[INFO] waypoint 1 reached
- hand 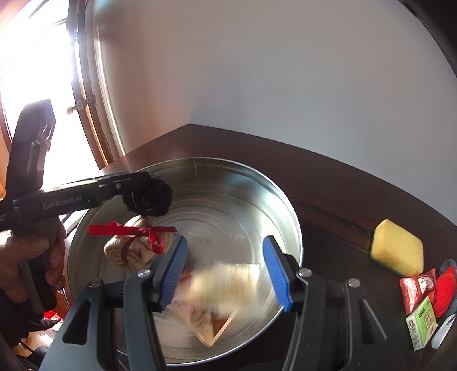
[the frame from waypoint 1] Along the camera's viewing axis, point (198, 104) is 0.537 metres out.
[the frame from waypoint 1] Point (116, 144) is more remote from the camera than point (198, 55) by 0.681 metres.
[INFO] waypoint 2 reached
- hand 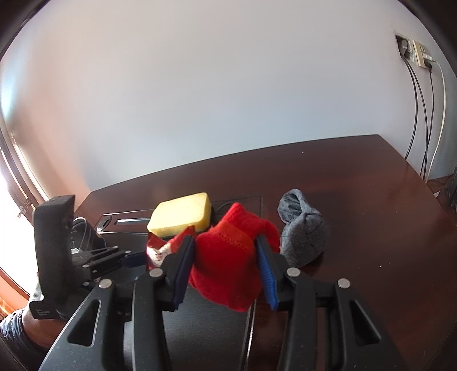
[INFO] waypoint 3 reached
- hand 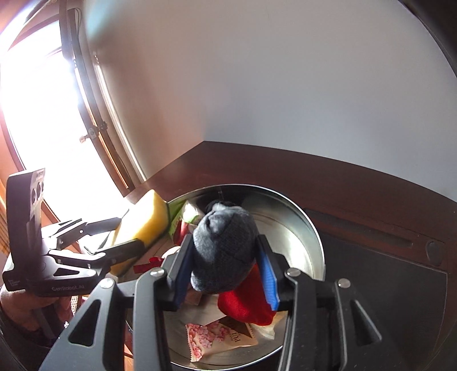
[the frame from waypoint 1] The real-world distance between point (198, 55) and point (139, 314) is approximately 0.594 metres.
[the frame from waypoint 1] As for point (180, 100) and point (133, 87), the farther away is point (133, 87).
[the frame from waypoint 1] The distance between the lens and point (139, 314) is 0.047 metres.
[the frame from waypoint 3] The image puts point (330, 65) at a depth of 0.250 metres.
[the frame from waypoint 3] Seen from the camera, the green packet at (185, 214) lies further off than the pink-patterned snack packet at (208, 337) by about 0.145 metres.
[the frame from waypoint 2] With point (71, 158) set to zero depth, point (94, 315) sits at -0.520 metres.
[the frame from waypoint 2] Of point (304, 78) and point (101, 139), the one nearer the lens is point (304, 78).
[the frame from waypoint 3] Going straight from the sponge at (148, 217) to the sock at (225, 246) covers 0.117 metres.
